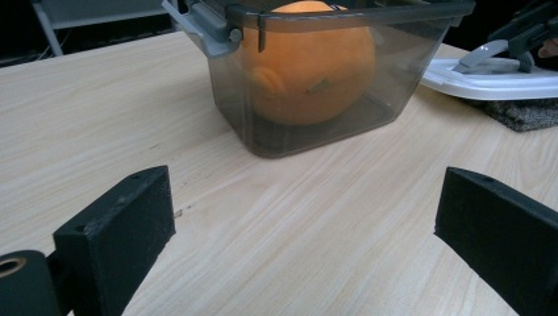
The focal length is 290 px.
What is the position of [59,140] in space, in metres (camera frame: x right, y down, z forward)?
(-0.202, -0.016, 0.262)

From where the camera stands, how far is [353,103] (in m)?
0.265

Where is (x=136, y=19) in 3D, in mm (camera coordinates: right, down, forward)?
(-1013, -991, 2025)

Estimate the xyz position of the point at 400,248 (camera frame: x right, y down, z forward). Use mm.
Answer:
(88, 65, 204)

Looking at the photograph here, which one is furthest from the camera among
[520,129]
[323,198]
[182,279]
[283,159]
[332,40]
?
[520,129]

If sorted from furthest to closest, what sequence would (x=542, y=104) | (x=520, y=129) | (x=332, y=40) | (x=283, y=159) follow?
(x=542, y=104), (x=520, y=129), (x=283, y=159), (x=332, y=40)

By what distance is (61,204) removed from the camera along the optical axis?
0.686ft

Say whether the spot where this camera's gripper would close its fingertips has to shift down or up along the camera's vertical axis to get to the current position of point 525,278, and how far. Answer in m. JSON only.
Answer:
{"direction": "down", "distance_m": 0.021}

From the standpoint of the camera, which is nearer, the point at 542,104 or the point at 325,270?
the point at 325,270

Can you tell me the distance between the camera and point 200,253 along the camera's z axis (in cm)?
18.9

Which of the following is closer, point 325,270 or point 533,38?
point 325,270

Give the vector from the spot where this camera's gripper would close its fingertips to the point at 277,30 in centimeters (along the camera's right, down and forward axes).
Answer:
(-1.1, -8.2, 5.6)

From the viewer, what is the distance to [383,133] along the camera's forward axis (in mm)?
311

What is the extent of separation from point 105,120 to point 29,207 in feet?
0.372

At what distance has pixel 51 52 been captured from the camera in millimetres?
1598

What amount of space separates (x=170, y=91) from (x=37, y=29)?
1.997 meters

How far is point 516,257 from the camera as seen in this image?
0.216 feet

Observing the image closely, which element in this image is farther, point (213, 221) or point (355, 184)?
point (355, 184)

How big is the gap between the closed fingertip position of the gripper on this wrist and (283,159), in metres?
0.153

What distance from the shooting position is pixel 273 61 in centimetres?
19.7

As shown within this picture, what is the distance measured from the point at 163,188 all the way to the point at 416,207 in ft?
0.704

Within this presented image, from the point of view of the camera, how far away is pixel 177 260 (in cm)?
18.4

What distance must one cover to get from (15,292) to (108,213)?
1.9 centimetres

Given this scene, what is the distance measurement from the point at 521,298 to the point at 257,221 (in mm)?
164

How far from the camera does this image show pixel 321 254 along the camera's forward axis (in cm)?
19.5

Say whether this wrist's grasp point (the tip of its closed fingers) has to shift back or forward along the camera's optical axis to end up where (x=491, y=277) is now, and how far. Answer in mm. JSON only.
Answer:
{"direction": "back", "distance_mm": 40}

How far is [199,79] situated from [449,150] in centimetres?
30.6
